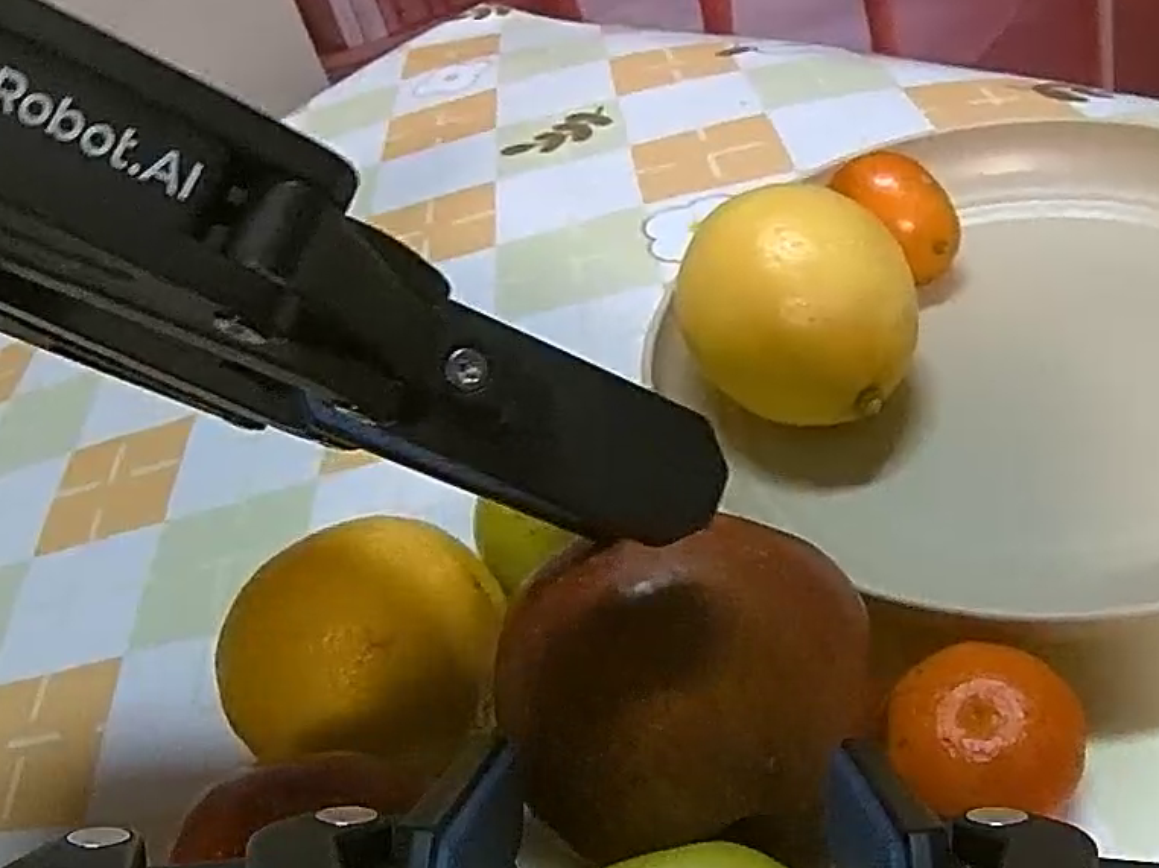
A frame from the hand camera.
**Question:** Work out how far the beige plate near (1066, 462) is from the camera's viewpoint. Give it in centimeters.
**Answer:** roughly 24.9 centimeters

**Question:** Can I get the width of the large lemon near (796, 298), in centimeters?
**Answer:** roughly 5.6 centimeters

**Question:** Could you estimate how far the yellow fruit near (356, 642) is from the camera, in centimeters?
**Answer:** roughly 20.1 centimeters

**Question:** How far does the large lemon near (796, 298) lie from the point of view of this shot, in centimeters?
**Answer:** roughly 24.5 centimeters

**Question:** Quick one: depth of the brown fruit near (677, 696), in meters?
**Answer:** roughly 0.143 meters

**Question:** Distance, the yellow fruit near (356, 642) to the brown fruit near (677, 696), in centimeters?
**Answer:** roughly 8.2 centimeters

